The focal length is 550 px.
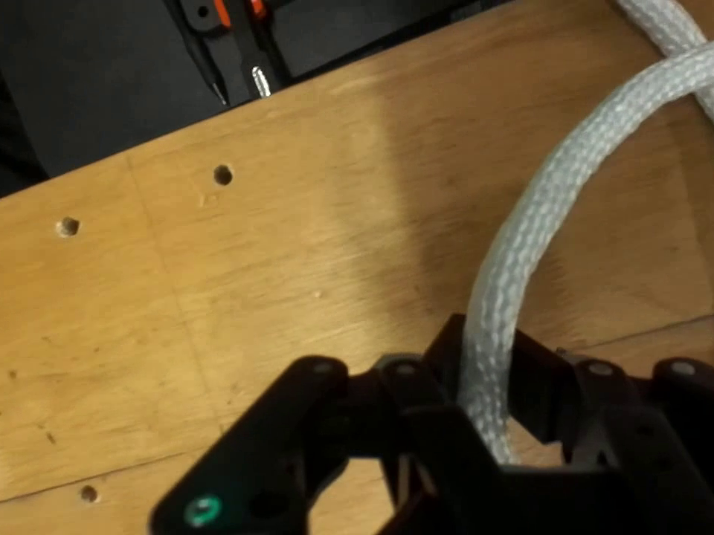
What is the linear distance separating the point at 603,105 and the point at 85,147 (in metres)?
0.353

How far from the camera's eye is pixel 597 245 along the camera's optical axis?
219 mm

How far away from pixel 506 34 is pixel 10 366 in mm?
282

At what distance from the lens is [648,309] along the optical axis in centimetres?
21.8

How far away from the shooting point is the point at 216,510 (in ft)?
0.277

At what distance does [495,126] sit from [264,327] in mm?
134

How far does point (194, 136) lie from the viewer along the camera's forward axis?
247mm

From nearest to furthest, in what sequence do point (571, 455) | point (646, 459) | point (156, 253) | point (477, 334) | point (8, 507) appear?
point (646, 459) < point (571, 455) < point (477, 334) < point (156, 253) < point (8, 507)

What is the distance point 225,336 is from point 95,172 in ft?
0.321

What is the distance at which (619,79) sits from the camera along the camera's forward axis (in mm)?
209

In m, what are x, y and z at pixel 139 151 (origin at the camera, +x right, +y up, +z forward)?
(-0.099, 0.053, 0.253)

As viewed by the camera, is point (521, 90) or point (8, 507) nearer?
point (521, 90)

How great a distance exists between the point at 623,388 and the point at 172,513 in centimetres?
9.3

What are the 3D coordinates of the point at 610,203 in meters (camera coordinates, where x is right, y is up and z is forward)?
(0.102, 0.026, 0.216)

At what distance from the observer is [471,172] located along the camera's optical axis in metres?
0.225

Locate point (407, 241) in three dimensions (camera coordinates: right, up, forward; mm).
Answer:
(22, 11, 234)

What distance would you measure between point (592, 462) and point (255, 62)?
0.967ft

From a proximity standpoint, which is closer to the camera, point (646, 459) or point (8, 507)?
point (646, 459)

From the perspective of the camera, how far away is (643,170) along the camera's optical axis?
8.36 inches

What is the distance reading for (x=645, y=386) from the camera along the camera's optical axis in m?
0.121

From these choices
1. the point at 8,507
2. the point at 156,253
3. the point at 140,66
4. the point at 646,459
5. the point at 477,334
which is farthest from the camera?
the point at 140,66

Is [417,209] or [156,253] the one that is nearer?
[417,209]

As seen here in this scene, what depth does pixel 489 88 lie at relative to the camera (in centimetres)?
21.9
